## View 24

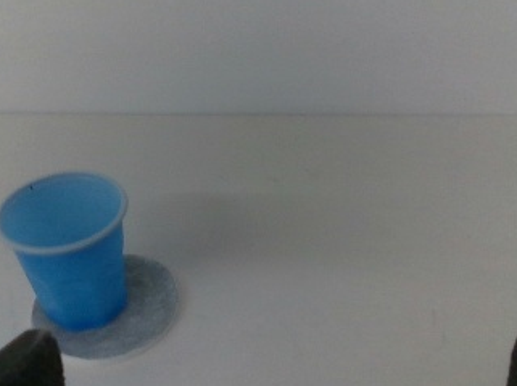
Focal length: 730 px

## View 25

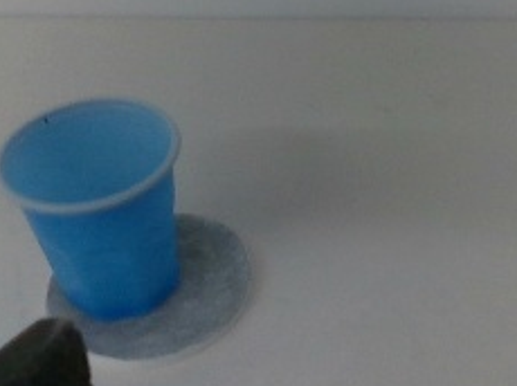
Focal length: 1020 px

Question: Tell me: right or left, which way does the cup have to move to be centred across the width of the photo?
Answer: right

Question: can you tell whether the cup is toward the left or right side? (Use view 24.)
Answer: left

